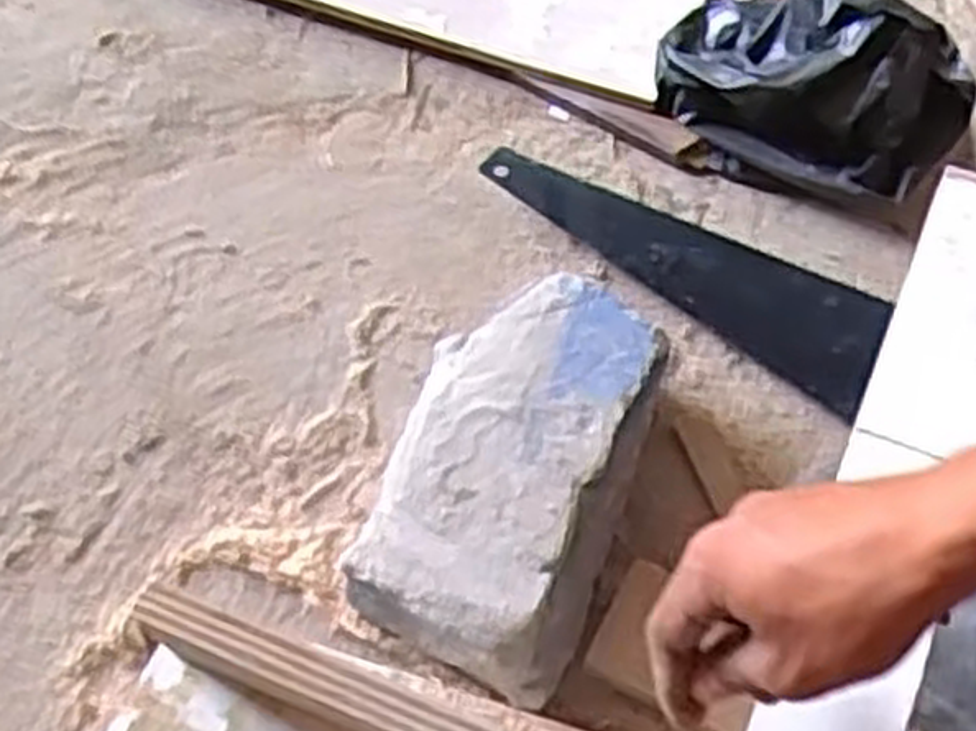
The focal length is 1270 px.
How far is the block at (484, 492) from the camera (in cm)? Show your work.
Opposite edges: (602, 284), (434, 660)
True span: about 22.4 cm
Apparent span = sqrt((602 - 434)^2 + (660 - 284)^2) = 412 px
Depth = focal length * true span / apparent span = 1270 * 22.4 / 412 = 69.0 cm
